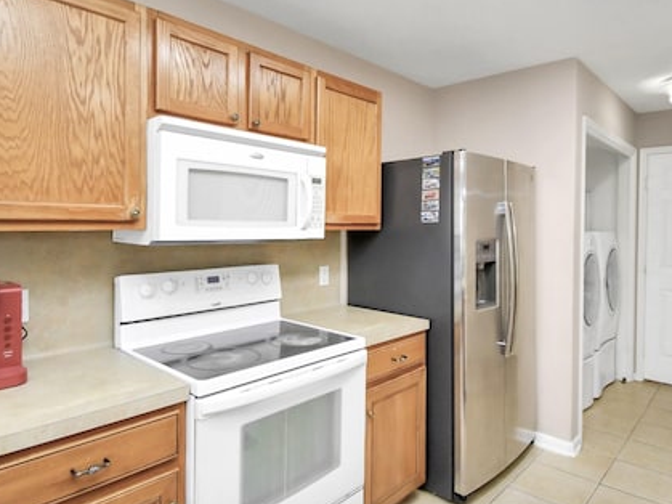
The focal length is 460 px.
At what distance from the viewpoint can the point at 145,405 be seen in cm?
139

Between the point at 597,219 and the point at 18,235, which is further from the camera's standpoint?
the point at 597,219

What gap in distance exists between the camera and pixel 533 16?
2.25 m

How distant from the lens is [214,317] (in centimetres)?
211

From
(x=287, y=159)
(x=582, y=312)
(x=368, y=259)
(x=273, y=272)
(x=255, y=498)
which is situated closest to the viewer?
(x=255, y=498)

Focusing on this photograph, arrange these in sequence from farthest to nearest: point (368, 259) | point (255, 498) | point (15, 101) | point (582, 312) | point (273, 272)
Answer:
point (582, 312)
point (368, 259)
point (273, 272)
point (255, 498)
point (15, 101)

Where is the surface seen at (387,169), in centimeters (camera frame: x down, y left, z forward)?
(-48, -30, 263)

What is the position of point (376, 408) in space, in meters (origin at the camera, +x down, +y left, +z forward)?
(0.71, -0.19, 2.17)

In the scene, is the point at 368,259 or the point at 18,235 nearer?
the point at 18,235

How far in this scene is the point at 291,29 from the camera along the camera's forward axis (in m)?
2.50

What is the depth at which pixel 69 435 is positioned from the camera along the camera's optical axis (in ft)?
4.16

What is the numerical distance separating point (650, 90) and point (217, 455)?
12.8ft

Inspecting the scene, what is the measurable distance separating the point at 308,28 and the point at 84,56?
4.43 feet

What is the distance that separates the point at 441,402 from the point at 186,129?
182 cm

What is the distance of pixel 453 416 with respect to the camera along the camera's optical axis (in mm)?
2407

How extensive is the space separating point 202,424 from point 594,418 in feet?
10.4

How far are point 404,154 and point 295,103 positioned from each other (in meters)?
1.39

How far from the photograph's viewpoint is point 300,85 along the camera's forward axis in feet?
6.92

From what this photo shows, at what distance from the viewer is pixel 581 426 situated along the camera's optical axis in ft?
10.1

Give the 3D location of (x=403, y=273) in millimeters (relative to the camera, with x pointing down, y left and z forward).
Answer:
(113, -378, 2568)

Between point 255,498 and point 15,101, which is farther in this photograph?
point 255,498

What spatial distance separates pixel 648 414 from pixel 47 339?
3.98 m

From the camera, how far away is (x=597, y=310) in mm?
3641
